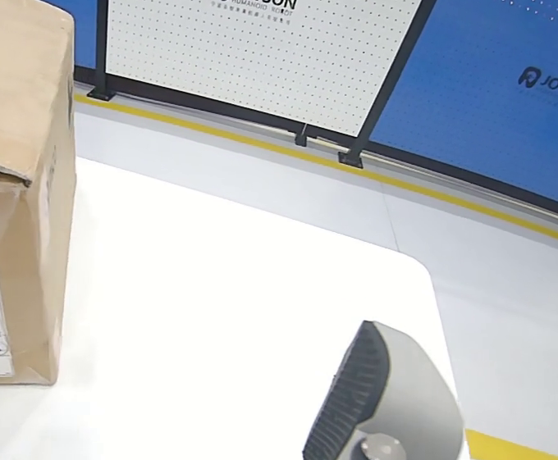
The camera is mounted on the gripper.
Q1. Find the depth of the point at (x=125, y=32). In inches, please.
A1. Maybe 86.7 in.

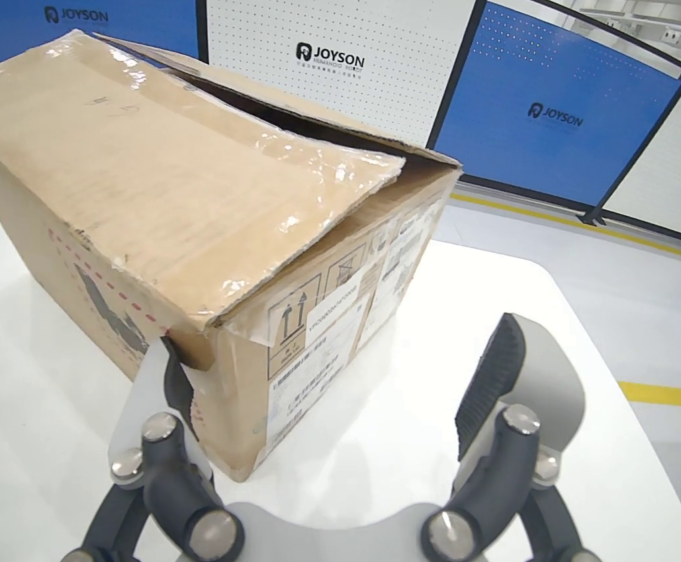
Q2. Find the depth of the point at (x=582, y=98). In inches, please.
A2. Maybe 81.8 in.

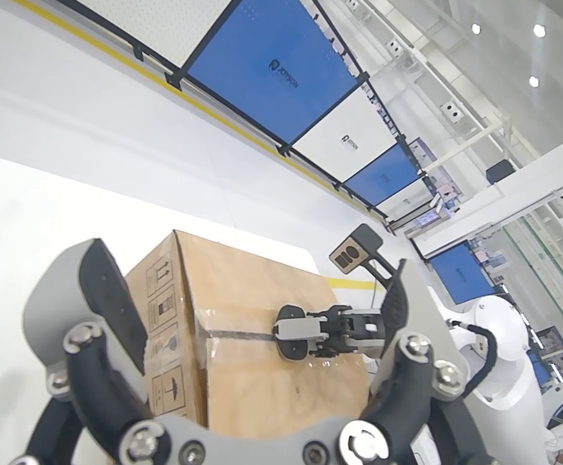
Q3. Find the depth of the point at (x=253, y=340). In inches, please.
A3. Maybe 11.4 in.

